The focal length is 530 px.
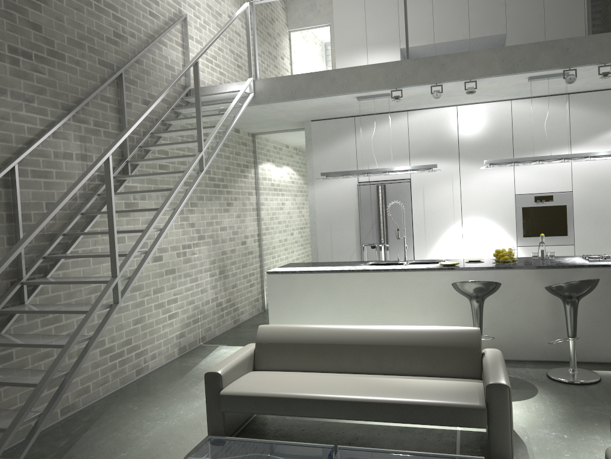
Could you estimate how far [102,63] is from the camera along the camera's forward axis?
520cm

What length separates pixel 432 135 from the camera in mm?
7391

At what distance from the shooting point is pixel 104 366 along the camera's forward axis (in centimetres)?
504

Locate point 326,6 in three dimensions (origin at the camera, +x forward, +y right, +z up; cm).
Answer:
(1069, 43, 450)

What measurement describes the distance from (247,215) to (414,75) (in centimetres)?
365

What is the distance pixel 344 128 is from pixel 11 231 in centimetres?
488

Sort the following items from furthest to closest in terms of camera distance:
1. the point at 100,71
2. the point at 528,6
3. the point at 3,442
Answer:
the point at 528,6, the point at 100,71, the point at 3,442

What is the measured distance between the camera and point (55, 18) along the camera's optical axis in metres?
4.62

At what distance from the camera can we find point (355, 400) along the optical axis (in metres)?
3.47

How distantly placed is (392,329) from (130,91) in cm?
370

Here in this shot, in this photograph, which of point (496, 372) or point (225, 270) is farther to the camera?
point (225, 270)

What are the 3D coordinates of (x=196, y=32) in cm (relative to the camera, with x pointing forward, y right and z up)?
(709, -147, 263)

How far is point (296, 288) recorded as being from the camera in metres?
6.07

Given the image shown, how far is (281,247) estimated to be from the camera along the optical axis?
881 centimetres

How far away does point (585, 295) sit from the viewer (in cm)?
471

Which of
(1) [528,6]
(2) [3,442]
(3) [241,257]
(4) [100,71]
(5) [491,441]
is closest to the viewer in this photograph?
(2) [3,442]

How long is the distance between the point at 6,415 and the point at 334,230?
17.5 ft

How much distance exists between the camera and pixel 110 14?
5.36 metres

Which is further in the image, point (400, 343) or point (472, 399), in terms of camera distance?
point (400, 343)

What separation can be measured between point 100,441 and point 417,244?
16.2 feet

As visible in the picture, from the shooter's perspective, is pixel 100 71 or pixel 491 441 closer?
pixel 491 441

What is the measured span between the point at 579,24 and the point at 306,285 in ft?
21.5

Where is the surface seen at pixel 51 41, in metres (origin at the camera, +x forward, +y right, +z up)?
(4.56, -2.19, 1.62)
